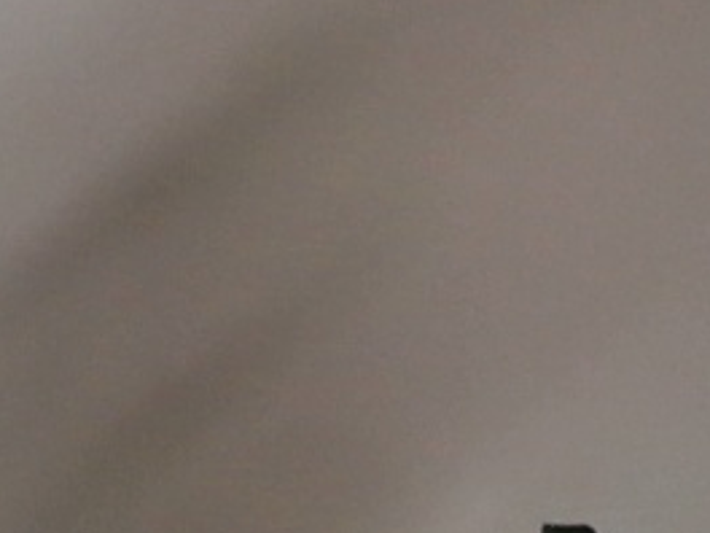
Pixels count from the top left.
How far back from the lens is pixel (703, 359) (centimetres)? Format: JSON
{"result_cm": 63.9}
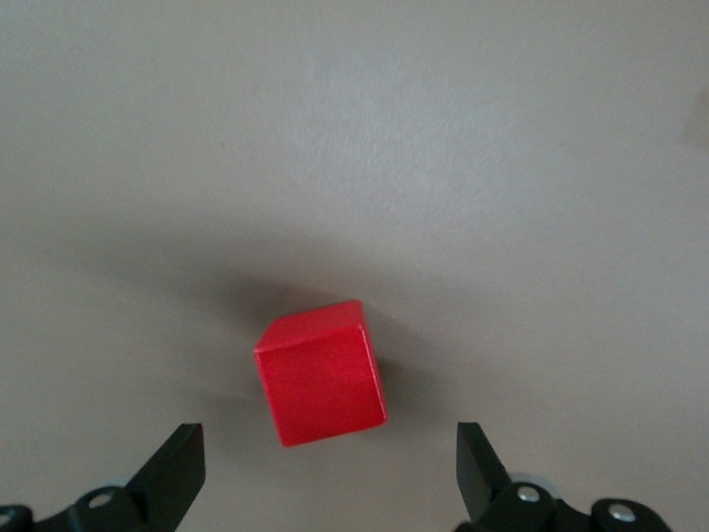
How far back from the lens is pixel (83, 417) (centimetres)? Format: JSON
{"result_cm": 23.8}
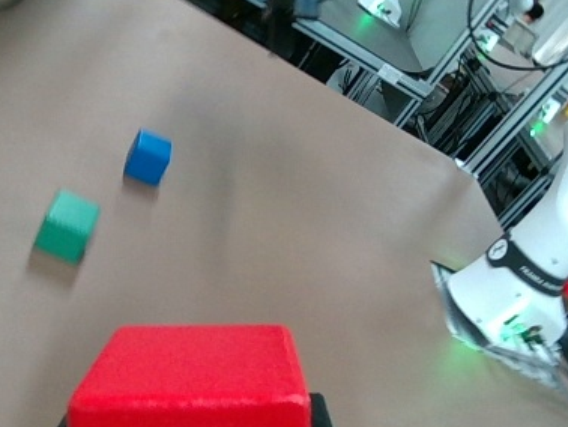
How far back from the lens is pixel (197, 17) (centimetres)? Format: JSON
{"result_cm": 148.4}
